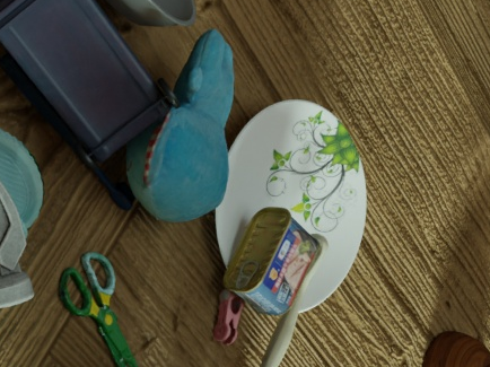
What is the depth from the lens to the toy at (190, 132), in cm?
96.8
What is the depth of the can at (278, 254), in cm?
106.2
